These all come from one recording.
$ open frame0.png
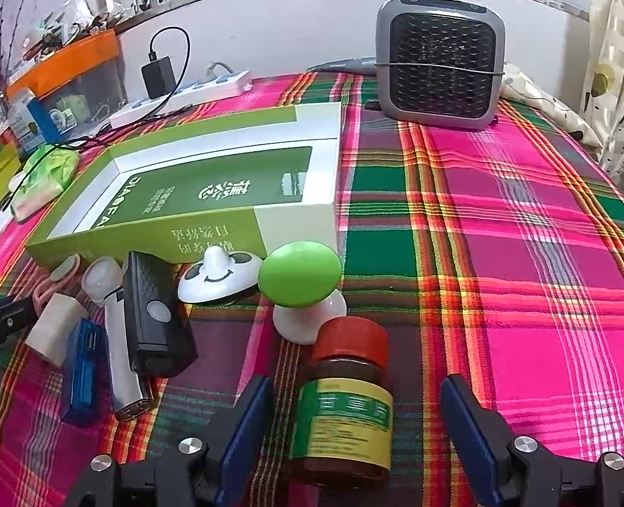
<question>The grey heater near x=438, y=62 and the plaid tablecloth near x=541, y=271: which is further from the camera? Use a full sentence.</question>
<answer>Out of the grey heater near x=438, y=62 and the plaid tablecloth near x=541, y=271, the one further from the camera is the grey heater.</answer>
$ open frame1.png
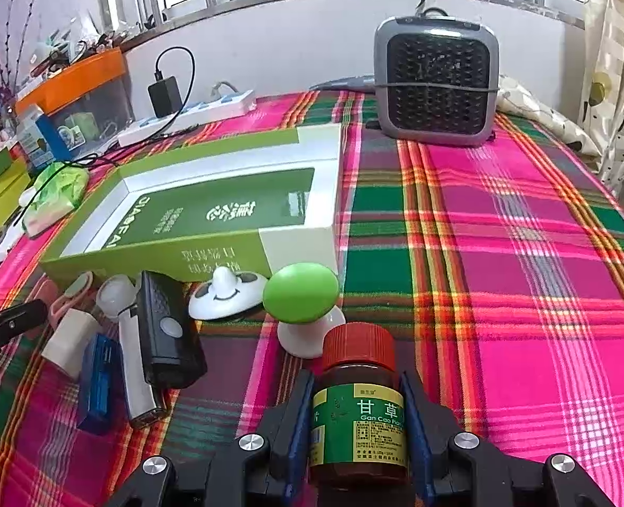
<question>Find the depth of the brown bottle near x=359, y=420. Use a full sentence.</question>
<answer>The range from the camera to the brown bottle near x=359, y=420 is 3.3 in.</answer>
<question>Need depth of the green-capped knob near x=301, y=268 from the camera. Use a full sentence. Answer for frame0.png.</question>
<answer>Looking through the camera, the green-capped knob near x=301, y=268 is about 5.0 in away.</answer>
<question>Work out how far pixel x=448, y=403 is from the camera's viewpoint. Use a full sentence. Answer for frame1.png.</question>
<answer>Pixel x=448, y=403 appears at a camera distance of 4.5 in.</answer>
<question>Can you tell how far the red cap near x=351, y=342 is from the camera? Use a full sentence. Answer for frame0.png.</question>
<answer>The depth of the red cap near x=351, y=342 is 4.2 in.</answer>
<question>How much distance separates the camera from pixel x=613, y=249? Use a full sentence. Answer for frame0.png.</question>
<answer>Pixel x=613, y=249 appears at a camera distance of 5.9 in.</answer>
